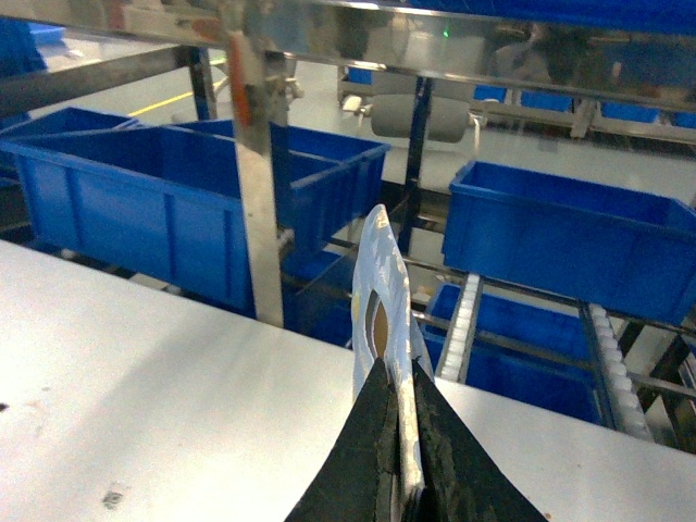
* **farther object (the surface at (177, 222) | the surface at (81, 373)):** the surface at (177, 222)
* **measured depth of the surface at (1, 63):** 838 millimetres
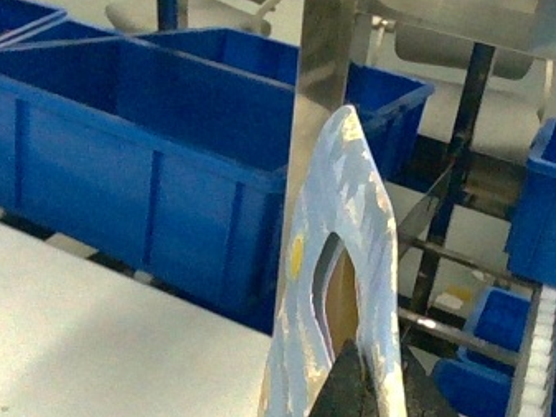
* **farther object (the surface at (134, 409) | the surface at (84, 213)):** the surface at (84, 213)
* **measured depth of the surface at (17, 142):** 760 millimetres
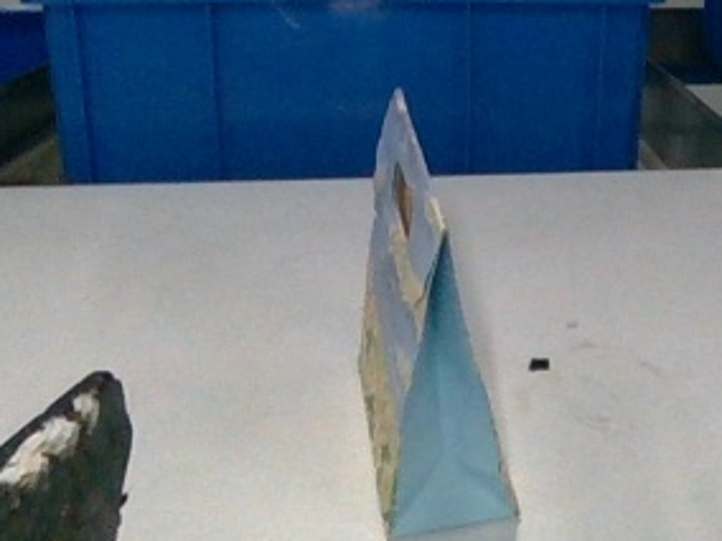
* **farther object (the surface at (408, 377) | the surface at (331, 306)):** the surface at (331, 306)
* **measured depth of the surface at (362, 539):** 440 millimetres
